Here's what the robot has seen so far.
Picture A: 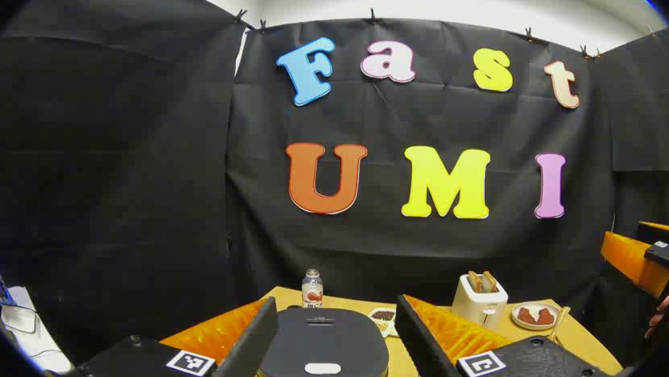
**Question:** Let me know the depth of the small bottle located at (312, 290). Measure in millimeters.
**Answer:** 675 mm

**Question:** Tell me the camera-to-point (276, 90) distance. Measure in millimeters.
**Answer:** 1009 mm

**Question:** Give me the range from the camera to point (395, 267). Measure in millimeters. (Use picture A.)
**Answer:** 903 mm

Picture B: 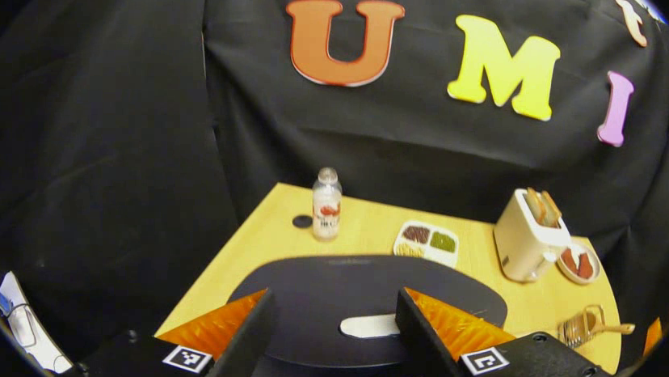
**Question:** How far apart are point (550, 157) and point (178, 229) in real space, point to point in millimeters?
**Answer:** 1245 mm

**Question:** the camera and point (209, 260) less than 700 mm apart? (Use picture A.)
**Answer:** nope

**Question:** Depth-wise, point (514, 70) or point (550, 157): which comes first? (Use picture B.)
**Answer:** point (514, 70)

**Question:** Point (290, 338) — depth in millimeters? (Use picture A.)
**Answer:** 337 mm

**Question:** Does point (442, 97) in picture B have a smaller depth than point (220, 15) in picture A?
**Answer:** yep

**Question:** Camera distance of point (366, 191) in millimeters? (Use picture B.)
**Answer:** 794 mm

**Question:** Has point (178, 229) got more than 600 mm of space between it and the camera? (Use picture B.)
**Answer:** yep

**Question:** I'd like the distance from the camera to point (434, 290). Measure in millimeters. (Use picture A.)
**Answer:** 874 mm

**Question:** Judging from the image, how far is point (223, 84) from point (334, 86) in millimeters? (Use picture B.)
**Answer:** 352 mm

